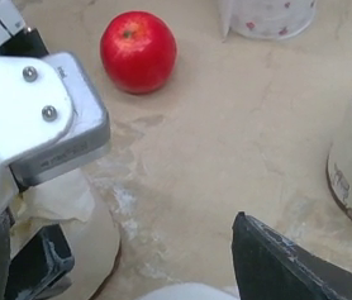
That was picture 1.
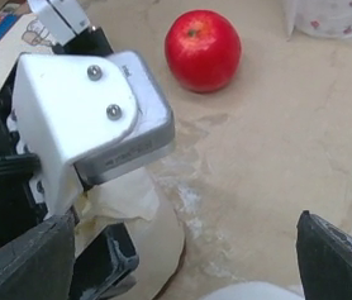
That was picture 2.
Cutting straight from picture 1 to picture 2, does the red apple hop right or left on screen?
right
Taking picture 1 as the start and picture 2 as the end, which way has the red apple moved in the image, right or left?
right
